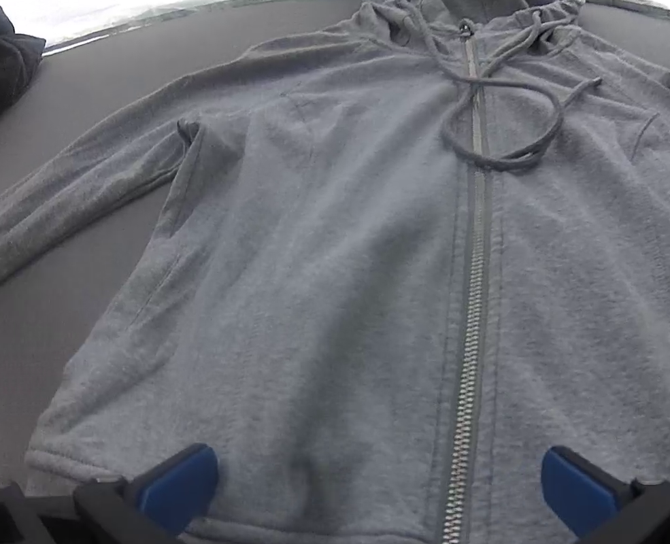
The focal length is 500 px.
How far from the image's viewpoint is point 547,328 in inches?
7.90

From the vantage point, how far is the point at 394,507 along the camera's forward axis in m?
0.161

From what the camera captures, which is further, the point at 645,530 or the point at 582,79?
the point at 582,79

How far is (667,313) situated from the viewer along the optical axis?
0.196 metres

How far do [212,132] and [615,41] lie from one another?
40.8 centimetres

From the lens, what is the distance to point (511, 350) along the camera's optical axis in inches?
7.77

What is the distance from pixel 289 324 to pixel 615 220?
176mm

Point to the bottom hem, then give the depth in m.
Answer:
(305, 541), 0.152 m

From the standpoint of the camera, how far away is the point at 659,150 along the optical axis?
0.273 metres

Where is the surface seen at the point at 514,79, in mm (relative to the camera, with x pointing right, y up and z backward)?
(133, 151, -353)

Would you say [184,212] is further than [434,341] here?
Yes

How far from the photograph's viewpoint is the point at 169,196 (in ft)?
0.966

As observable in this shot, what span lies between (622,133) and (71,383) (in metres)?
0.354

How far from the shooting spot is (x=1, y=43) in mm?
498

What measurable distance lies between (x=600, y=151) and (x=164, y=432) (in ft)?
0.913

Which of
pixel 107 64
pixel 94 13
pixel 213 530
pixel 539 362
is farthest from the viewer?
pixel 94 13

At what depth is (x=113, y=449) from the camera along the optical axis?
18.4cm

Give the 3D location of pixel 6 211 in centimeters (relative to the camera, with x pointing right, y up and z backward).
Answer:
(-25.1, 5.2, -32.6)
